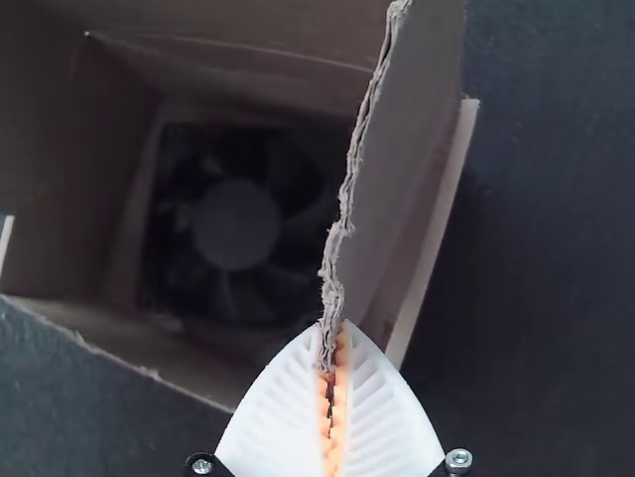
<question>Distance of the spot at pixel x=34, y=23 relative to the spot at pixel x=221, y=131, in m? Just the number.</question>
<answer>0.116</answer>
<question>Depth estimate for the spot at pixel x=301, y=443, please. (Unit: m) Just the number.</question>
<answer>0.107</answer>
<question>Work out how far the spot at pixel x=336, y=450 is from the camera's viewpoint. (Unit: m) Just the number.</question>
<answer>0.106</answer>
<question>distance camera the spot at pixel x=34, y=23
(Unit: m) Just the number.</question>
<answer>0.175</answer>
<question>Looking at this photo, what's the depth of the spot at pixel x=221, y=131, in m? Just the number.</question>
<answer>0.261</answer>
<question>I'd like the distance from the camera to the spot at pixel x=563, y=411. (Unit: m) Just the number.</question>
<answer>0.236</answer>
<question>Depth of the spot at pixel x=208, y=196 from the viewer, in m? Just the number.</question>
<answer>0.255</answer>
<question>The spot at pixel x=36, y=462: less than 0.66 meters from camera? Yes or no?</question>
<answer>Yes</answer>
